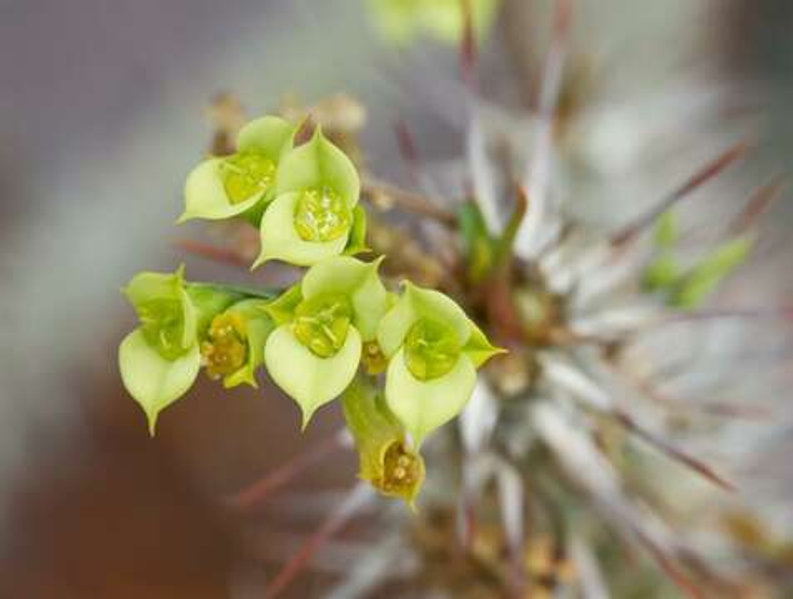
For the thorn at column 680, row 193, the width is 0.1 centimeters.
